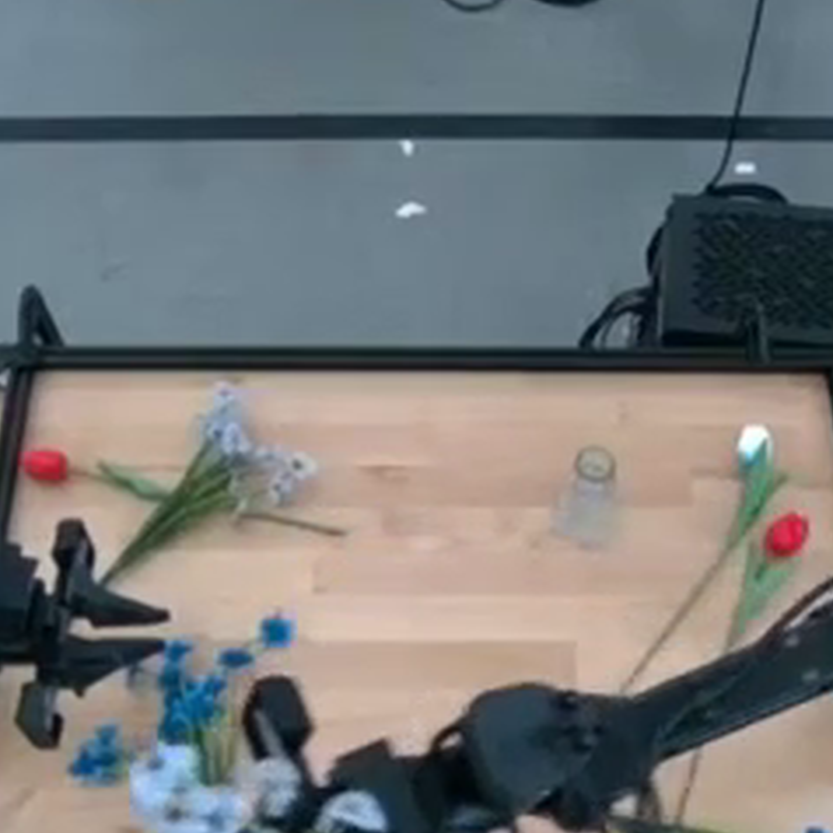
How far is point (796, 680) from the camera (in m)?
0.644
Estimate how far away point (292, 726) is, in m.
0.617
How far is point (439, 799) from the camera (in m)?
0.623
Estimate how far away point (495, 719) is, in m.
0.575
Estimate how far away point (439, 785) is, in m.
0.627
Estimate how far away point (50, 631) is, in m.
0.862
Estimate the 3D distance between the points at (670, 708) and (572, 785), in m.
0.078
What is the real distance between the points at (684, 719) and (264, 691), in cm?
24.7
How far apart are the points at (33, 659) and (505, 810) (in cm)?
43.0
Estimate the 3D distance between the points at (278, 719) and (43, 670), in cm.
30.2
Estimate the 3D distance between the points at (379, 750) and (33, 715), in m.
0.356
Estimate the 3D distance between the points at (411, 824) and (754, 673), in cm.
23.3
